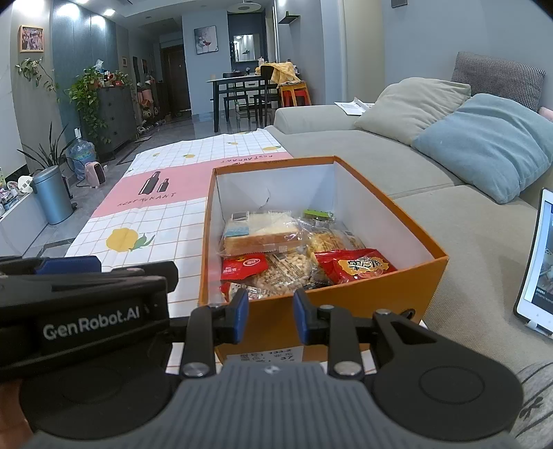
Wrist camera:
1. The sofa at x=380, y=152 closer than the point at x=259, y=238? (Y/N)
N
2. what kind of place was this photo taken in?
it's a home living area with a sofa, and a table with high seats further back.
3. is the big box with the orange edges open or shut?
open at the top
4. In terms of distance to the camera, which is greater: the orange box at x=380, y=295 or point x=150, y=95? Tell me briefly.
Point x=150, y=95 is further.
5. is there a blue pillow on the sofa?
yes, there is
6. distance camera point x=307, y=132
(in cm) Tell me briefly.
Its depth is about 113.0 cm.
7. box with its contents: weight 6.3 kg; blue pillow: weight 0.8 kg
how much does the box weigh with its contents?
the box with its contents weighs 6.3 kg.
